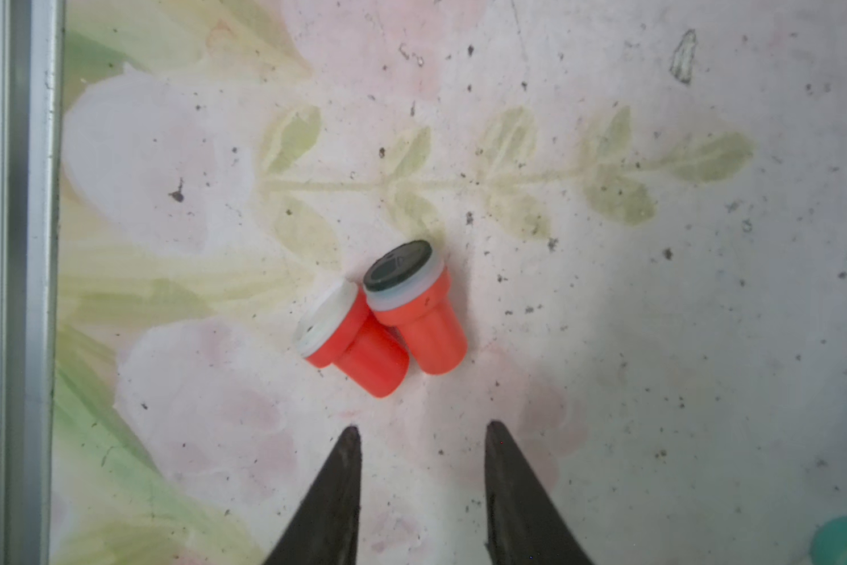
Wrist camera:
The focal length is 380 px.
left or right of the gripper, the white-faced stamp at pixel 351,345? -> Left.
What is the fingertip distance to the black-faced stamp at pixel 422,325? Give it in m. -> 0.030 m.
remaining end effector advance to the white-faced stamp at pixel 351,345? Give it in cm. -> 2.6 cm.
